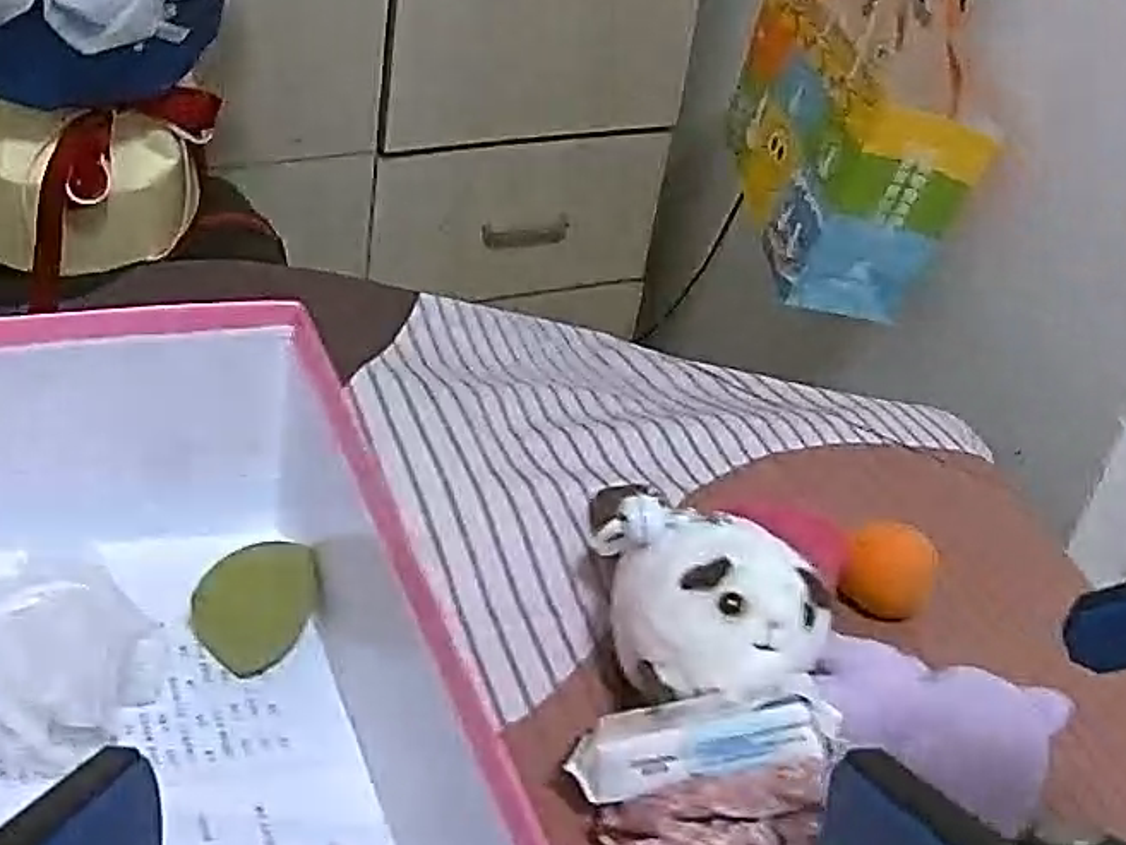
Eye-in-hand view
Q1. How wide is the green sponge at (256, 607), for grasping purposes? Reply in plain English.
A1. Around 5.4 centimeters across.

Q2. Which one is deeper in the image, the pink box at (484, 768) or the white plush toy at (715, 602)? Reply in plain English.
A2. The more distant is the white plush toy.

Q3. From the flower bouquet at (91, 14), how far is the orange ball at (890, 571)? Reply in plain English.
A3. It comes to 55.6 centimeters.

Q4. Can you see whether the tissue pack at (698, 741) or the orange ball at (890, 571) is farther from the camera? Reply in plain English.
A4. The orange ball is farther.

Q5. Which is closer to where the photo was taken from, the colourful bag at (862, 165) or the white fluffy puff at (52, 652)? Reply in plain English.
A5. The white fluffy puff is the nearer one.

